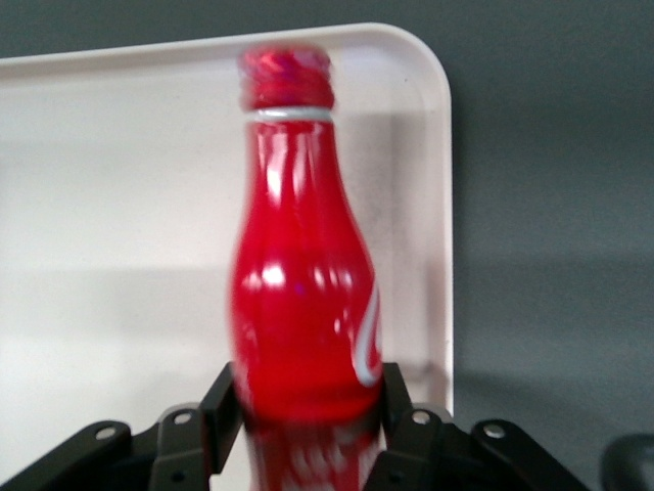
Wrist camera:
lens-to-bottle distance (meters) ... 0.116
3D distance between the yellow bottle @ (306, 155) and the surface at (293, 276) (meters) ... yellow bottle not visible
the surface at (323, 183) camera distance (meters) ... 0.121
